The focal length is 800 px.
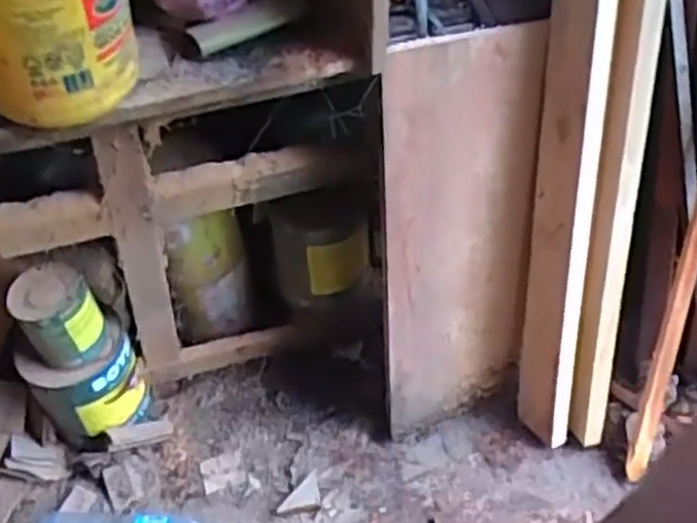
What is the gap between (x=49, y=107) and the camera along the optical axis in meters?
0.798

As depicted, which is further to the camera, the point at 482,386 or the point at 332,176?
the point at 482,386

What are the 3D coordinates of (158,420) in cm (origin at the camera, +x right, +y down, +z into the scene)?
(-32.6, 27.1, 140.6)

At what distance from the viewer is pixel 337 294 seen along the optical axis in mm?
1387

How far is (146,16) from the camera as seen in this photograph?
3.077 feet

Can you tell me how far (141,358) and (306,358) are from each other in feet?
0.921

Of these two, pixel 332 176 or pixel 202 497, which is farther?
pixel 202 497

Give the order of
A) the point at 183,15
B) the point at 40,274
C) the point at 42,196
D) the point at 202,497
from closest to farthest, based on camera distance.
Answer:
1. the point at 183,15
2. the point at 42,196
3. the point at 40,274
4. the point at 202,497

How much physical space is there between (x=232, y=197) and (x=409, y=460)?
0.540 m

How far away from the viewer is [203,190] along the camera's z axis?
1124 millimetres

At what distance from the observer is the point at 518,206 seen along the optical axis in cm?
118.0

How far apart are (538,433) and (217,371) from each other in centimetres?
57.4

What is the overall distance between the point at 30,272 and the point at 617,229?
34.07 inches

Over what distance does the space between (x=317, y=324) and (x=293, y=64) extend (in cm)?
62.6

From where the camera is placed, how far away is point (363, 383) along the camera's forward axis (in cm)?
147.9

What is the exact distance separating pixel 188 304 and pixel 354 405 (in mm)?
353

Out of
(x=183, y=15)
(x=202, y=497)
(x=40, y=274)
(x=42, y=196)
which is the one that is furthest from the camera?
(x=202, y=497)

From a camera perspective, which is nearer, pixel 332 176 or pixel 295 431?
pixel 332 176

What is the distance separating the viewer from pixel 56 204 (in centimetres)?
107.0

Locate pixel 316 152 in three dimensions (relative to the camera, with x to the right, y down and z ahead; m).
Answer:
(-0.044, -0.151, 1.108)

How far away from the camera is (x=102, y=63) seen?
77.8 centimetres

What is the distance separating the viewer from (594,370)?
52.15 inches

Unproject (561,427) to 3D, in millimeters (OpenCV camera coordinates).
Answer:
(359, 279, 1351)
